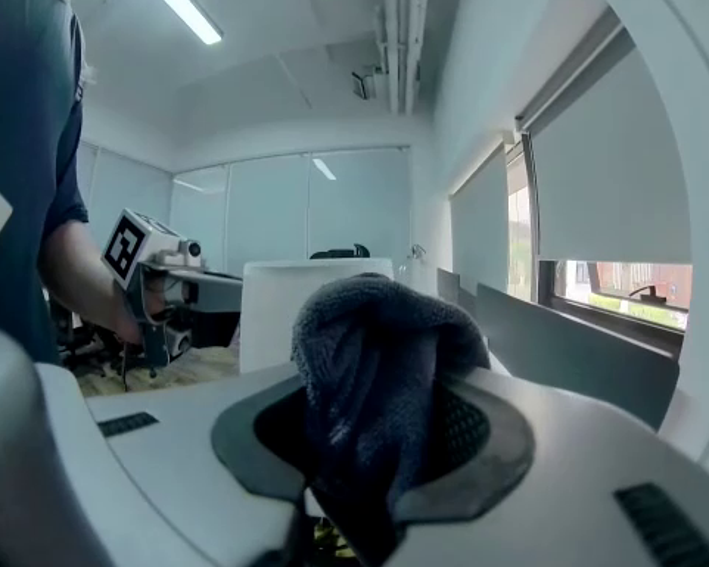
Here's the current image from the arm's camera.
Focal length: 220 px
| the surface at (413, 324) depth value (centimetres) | 8.8 |
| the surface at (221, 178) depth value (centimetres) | 272.8 |
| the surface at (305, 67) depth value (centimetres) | 220.6 |
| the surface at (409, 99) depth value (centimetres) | 192.8 |
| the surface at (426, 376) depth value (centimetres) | 8.8 |
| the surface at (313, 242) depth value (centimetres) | 259.4 |
